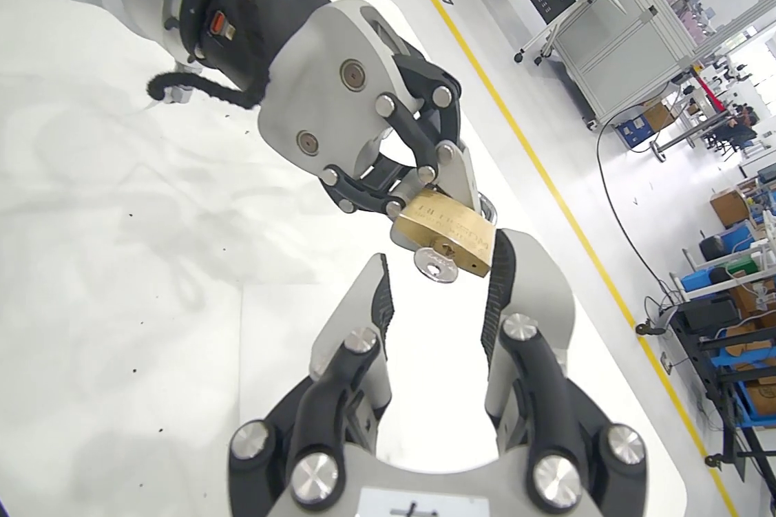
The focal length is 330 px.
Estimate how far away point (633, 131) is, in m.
3.378
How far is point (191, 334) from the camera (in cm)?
23.6
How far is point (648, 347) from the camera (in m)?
2.030
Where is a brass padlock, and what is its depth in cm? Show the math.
Position in the image: (432, 219)
Edge pixels: (438, 252), (463, 205)
Size in the image = sqrt((463 - 438)**2 + (252 - 205)**2) = 53 px
Actual size ~ 2.8 cm
Distance from the camera = focal length * actual size / size in the image = 330 * 2.8 / 53 = 17.4 cm
